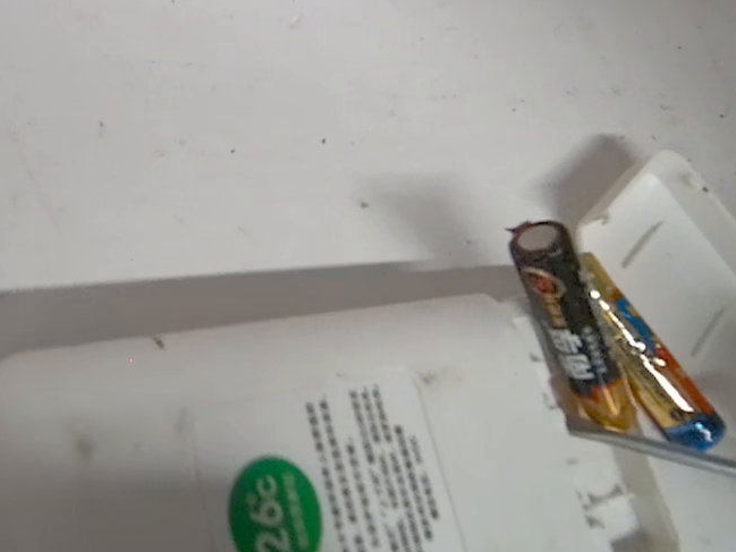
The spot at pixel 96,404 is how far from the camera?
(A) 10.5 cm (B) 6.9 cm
A
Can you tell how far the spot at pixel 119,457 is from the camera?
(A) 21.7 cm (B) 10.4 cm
B
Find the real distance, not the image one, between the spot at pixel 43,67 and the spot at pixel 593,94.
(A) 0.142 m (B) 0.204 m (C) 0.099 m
A
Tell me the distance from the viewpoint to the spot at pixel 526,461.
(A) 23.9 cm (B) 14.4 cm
B
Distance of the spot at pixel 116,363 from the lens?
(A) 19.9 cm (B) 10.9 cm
B
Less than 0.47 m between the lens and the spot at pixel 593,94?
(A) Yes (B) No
A
